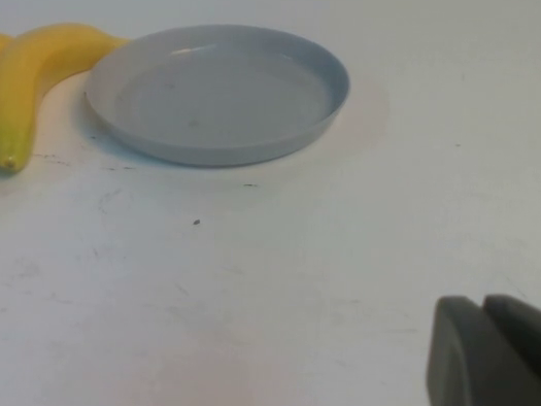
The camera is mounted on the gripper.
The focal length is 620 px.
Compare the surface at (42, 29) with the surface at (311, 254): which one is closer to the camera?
The surface at (311, 254), it seems.
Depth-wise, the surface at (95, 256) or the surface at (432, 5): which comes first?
The surface at (95, 256) sits closer.
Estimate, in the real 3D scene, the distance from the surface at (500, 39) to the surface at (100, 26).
Straight line: 35.8 cm.
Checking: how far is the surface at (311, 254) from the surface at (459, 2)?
About 40.7 cm, straight-line.
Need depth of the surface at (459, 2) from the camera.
Estimated at 64.0 cm.
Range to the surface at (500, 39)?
About 57.3 cm.
